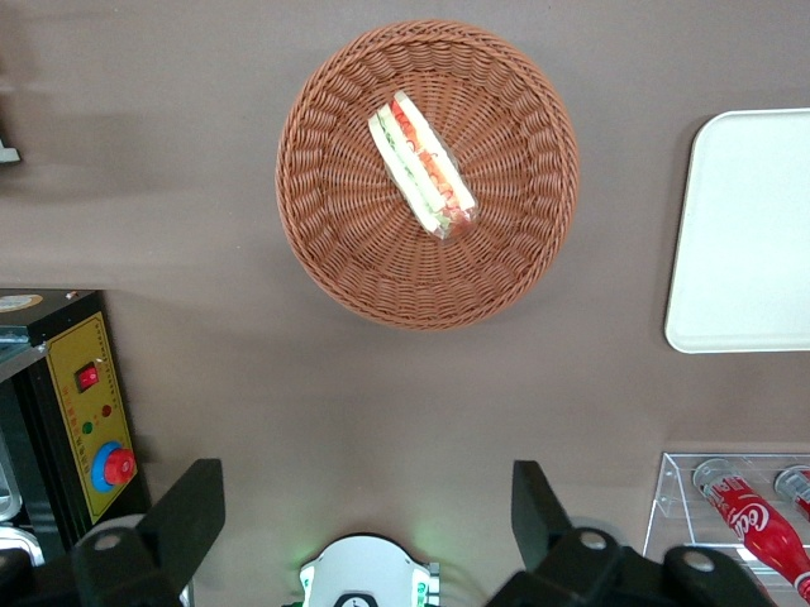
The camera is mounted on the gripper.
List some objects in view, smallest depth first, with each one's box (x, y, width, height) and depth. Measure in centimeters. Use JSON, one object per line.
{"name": "wrapped sandwich", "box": [368, 91, 110, 149], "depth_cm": 42.4}
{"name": "brown wicker basket", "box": [276, 20, 302, 310], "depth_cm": 49.2}
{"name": "red soda bottle", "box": [694, 459, 116, 144], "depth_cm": 52.1}
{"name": "black and yellow machine", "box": [0, 288, 151, 272], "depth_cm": 53.1}
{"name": "white tray", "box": [666, 109, 144, 244], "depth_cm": 55.2}
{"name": "clear plastic container", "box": [643, 450, 167, 157], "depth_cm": 66.4}

